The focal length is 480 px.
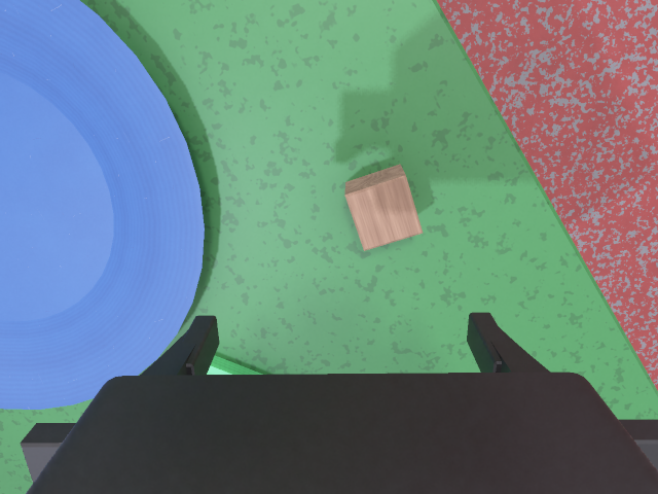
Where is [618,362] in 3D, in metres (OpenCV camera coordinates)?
(0.163, 0.065, 0.272)

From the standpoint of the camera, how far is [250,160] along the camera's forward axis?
0.24 metres

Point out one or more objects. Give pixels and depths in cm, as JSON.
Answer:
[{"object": "block", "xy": [382, 207], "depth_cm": 21.8}]

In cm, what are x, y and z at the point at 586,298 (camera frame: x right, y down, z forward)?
(13.8, 2.8, 25.9)

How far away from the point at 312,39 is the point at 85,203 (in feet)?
0.47

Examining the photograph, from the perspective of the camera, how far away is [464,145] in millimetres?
235

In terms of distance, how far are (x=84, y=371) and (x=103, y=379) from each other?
0.01m

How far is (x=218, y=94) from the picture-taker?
23.2cm

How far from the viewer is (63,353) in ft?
0.90

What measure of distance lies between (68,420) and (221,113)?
0.22 metres

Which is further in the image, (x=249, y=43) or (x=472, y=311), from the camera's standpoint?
(x=472, y=311)

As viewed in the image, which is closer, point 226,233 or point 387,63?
point 387,63

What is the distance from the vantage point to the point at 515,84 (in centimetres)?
100.9

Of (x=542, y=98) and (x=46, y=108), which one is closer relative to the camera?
(x=46, y=108)

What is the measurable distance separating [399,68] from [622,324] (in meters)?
1.22

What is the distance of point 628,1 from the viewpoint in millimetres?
946

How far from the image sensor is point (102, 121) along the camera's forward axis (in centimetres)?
23.0

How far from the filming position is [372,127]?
0.767 ft
